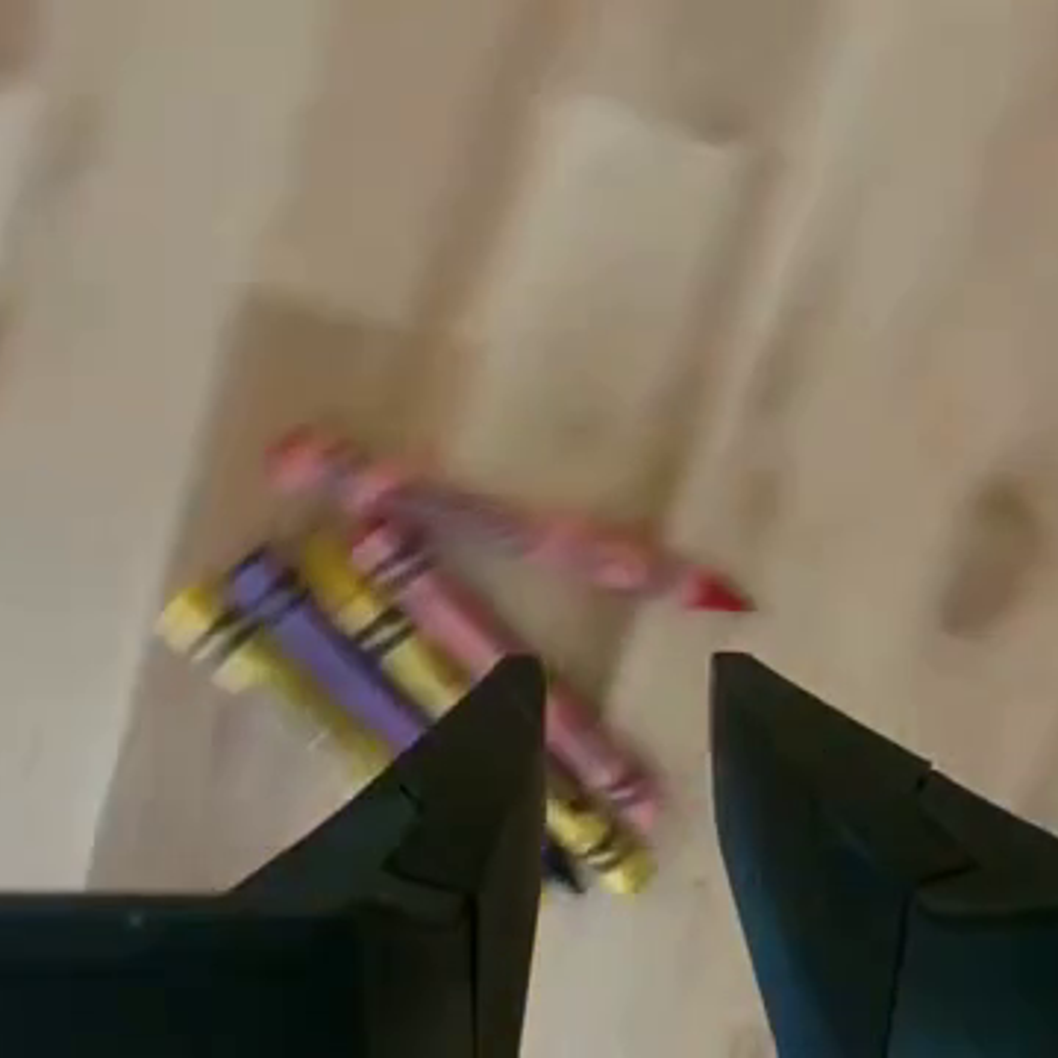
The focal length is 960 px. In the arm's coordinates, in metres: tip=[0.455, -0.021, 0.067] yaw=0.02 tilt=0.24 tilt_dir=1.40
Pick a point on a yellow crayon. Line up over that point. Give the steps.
Yellow crayon: at (368, 618)
Going straight down, the gripper lands at: (584, 593)
Offset right in the picture ≈ -0.041 m
Offset up in the picture ≈ -0.004 m
Picture right, in the arm's axes = (cos(yaw), sin(yaw)) = (cos(0.02), sin(0.02)) = (1.000, 0.020)
Picture up, in the arm's axes = (-sin(yaw), cos(yaw)) = (-0.020, 1.000)
Move = offset right × picture right + offset up × picture up = -0.041 × (1.000, 0.020) + (-0.004) × (-0.020, 1.000) = (-0.041, -0.005) m
Target = tip + move = (0.455, -0.021) + (-0.041, -0.005) = (0.414, -0.026) m
Length of the move = √((-0.041)² + (-0.005)²) = 0.041 m
Lined up before the move (within 0.02 m)? 0.041 ≥ 0.02, so no
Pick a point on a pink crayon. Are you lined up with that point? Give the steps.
Pink crayon: at (454, 618)
Going straight down, the gripper lands at: (584, 593)
Offset right in the picture ≈ -0.025 m
Offset up in the picture ≈ -0.003 m
Picture right, in the arm's axes = (cos(yaw), sin(yaw)) = (cos(0.02), sin(0.02)) = (1.000, 0.020)
Picture up, in the arm's axes = (-sin(yaw), cos(yaw)) = (-0.020, 1.000)
Move = offset right × picture right + offset up × picture up = -0.025 × (1.000, 0.020) + (-0.003) × (-0.020, 1.000) = (-0.025, -0.004) m
Target = tip + move = (0.455, -0.021) + (-0.025, -0.004) = (0.430, -0.025) m
Length of the move = √((-0.025)² + (-0.004)²) = 0.025 m
Lined up (within 0.02 m)? 0.025 ≥ 0.02, so no
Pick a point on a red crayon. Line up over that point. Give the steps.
Red crayon: at (315, 459)
Going straight down, the gripper lands at: (584, 593)
Offset right in the picture ≈ -0.050 m
Offset up in the picture ≈ 0.026 m
Picture right, in the arm's axes = (cos(yaw), sin(yaw)) = (cos(0.02), sin(0.02)) = (1.000, 0.020)
Picture up, in the arm's axes = (-sin(yaw), cos(yaw)) = (-0.020, 1.000)
Move = offset right × picture right + offset up × picture up = -0.050 × (1.000, 0.020) + 0.026 × (-0.020, 1.000) = (-0.051, 0.025) m
Target = tip + move = (0.455, -0.021) + (-0.051, 0.025) = (0.404, 0.004) m
Length of the move = √((-0.051)² + 0.025²) = 0.057 m
Lined up before the move (within 0.02 m)? 0.057 ≥ 0.02, so no
